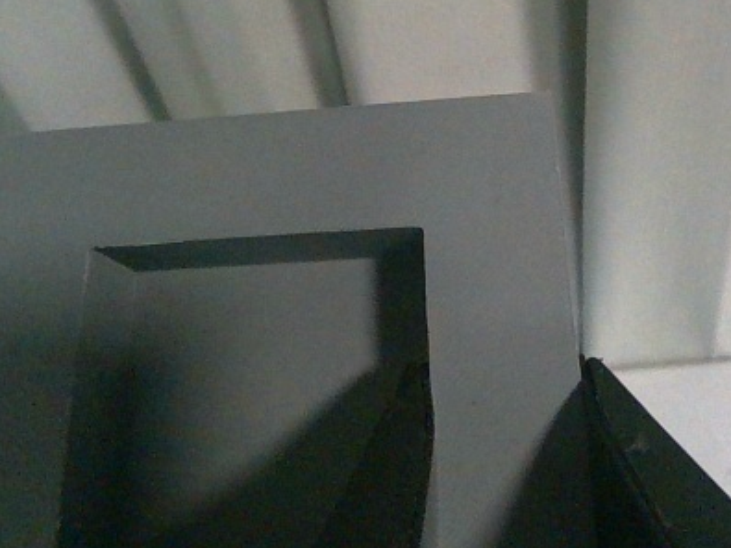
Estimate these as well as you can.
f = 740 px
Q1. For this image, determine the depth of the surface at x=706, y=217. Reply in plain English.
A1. The camera is 0.36 metres from the surface at x=706, y=217.

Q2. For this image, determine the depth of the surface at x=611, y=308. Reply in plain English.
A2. The camera is 0.44 metres from the surface at x=611, y=308.

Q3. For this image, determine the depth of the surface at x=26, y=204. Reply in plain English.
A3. The camera is 0.11 metres from the surface at x=26, y=204.

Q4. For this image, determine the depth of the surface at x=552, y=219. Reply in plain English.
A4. The camera is 0.10 metres from the surface at x=552, y=219.

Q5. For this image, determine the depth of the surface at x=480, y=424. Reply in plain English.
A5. The camera is 0.09 metres from the surface at x=480, y=424.

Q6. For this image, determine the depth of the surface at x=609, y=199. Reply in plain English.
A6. The camera is 0.37 metres from the surface at x=609, y=199.

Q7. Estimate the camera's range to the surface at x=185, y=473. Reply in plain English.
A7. Looks like 0.11 metres.

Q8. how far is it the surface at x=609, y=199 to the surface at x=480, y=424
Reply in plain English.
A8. Roughly 0.31 metres.

